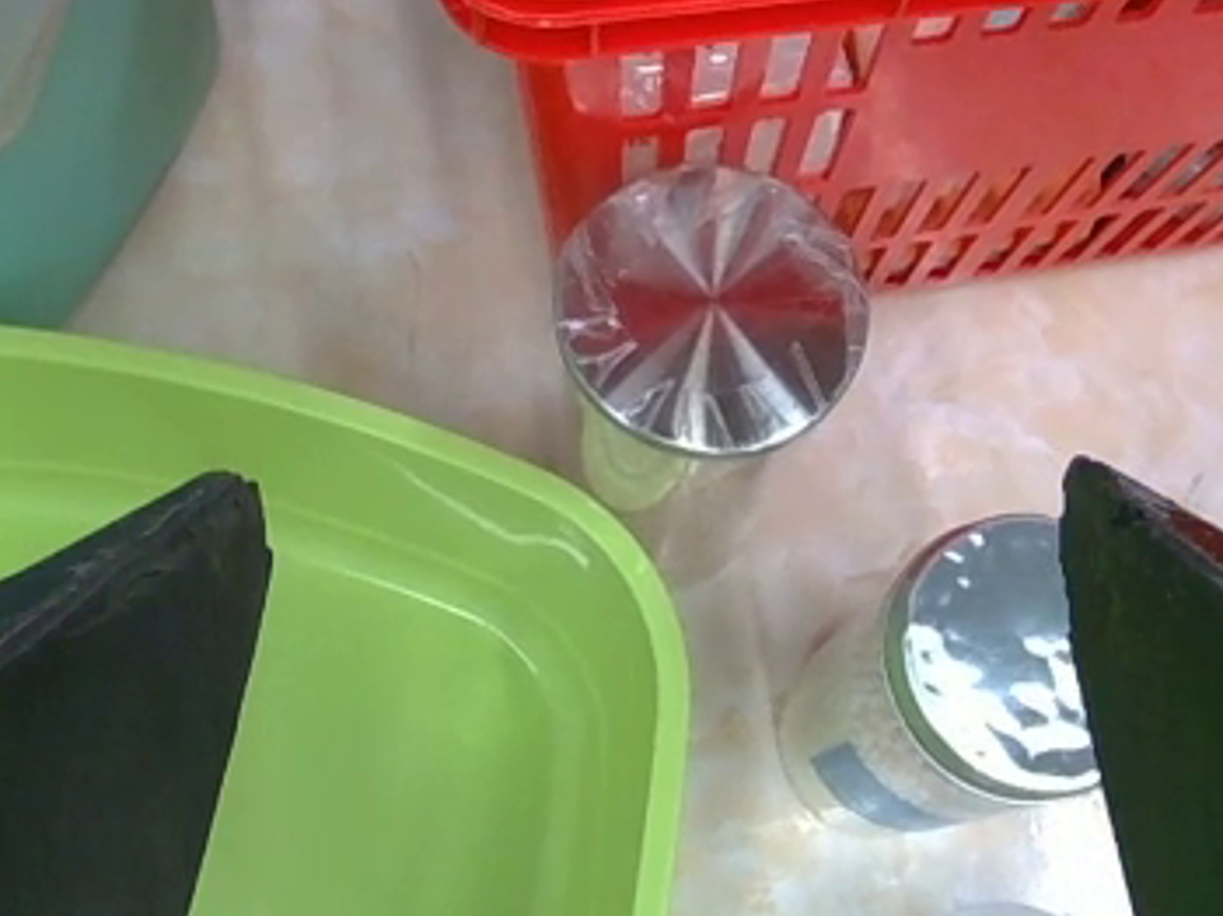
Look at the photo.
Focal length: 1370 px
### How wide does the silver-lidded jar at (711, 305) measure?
7 cm

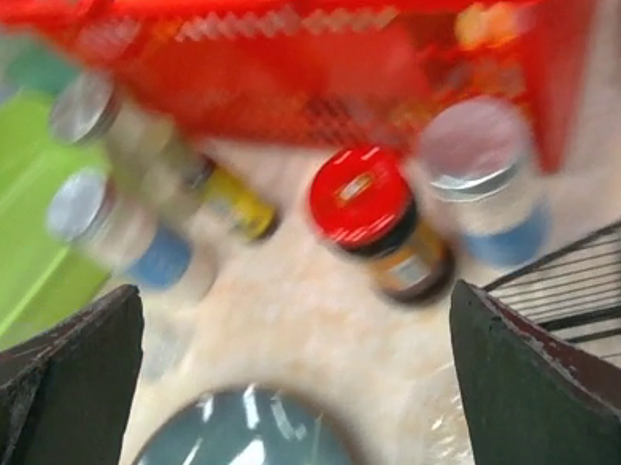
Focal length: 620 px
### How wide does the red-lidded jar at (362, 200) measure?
5 cm

